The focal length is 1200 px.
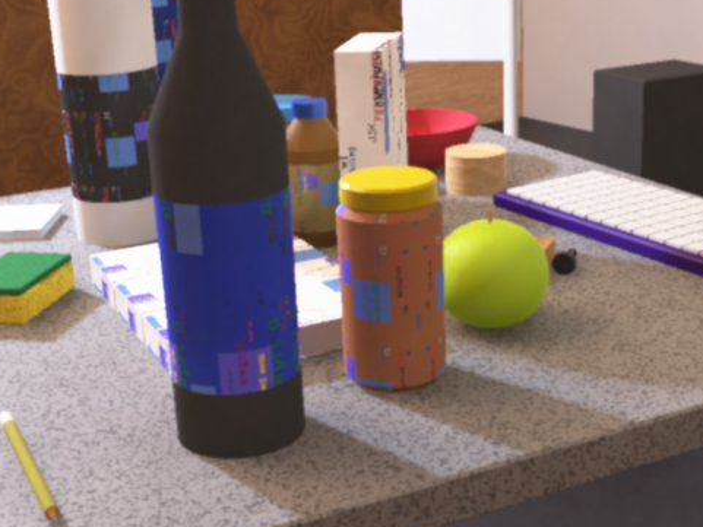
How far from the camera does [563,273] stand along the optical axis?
3.119 ft

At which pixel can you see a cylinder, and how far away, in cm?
(475, 170), 117.9 cm

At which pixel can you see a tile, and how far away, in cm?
(10, 222), 113.9 cm

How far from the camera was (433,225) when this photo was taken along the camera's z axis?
0.73 m

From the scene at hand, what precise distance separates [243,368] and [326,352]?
16.3 centimetres

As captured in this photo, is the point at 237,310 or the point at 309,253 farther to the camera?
the point at 309,253

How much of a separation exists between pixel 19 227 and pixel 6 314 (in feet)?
0.78

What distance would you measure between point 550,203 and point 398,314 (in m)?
0.40

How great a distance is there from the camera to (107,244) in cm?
108.7

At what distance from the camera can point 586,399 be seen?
2.407 ft

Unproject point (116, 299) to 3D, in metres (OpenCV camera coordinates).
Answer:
(-0.179, 0.028, 0.916)

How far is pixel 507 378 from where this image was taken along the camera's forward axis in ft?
2.52

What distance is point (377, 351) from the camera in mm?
743

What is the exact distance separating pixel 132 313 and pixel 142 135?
246 millimetres

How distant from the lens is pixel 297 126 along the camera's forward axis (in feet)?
3.38

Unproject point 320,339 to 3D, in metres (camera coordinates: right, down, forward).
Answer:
(-0.021, 0.052, 0.820)

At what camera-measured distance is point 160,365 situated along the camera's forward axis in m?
0.82
